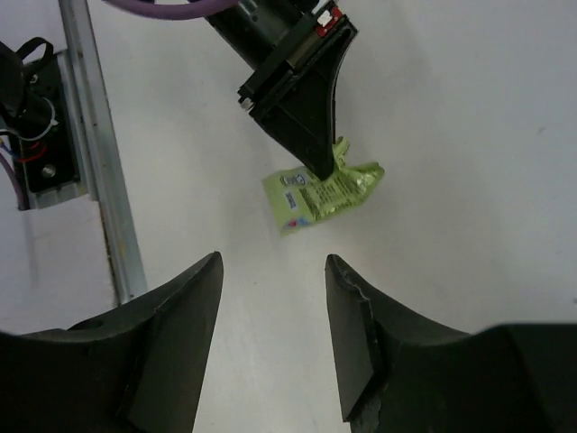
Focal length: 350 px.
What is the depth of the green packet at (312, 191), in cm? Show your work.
Physical size ≈ 8.9 cm
Edge pixels: (273, 212), (362, 165)
Size in the image = √((362 - 273)² + (212 - 165)²) = 101 px
Distance = focal length · physical size / size in the image = 350 · 8.9 / 101 = 30.8 cm
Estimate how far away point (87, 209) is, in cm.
47.6
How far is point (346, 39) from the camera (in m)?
0.253
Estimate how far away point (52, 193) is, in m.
0.488
